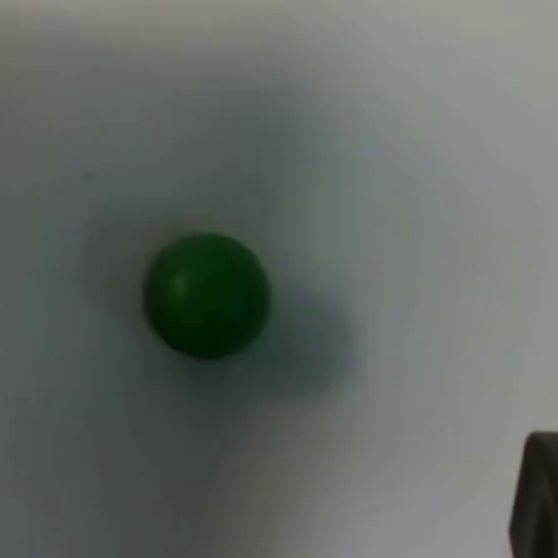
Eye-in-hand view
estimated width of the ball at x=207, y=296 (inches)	1.7
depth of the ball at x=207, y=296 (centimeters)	25.1
